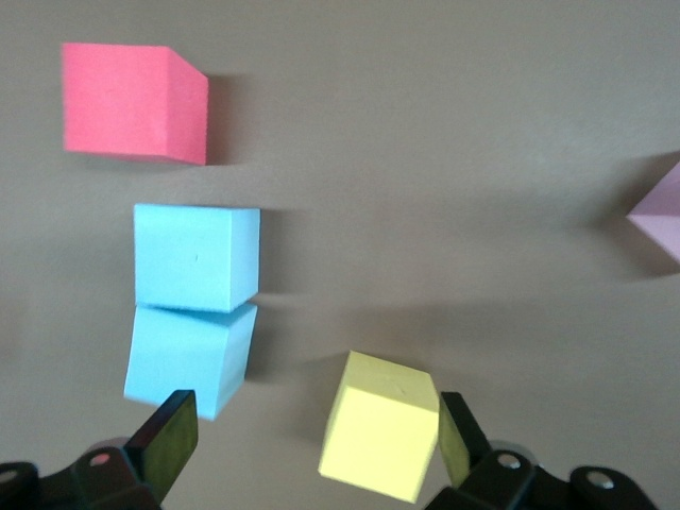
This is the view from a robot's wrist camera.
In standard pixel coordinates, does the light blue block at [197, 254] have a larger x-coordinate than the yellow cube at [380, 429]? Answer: no
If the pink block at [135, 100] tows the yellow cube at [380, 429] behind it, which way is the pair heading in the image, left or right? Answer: left
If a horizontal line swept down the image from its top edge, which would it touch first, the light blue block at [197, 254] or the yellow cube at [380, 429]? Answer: the light blue block
